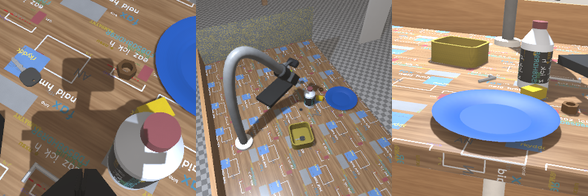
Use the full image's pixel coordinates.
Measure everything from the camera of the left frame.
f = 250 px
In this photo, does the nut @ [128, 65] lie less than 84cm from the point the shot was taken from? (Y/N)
Y.
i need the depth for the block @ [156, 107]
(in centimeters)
32.7cm.
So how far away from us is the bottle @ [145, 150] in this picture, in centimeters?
20.3cm.
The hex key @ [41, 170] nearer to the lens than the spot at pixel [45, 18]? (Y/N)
Y.
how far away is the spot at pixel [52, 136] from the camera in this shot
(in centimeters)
32.2cm.
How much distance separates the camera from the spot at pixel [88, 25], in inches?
16.1in.
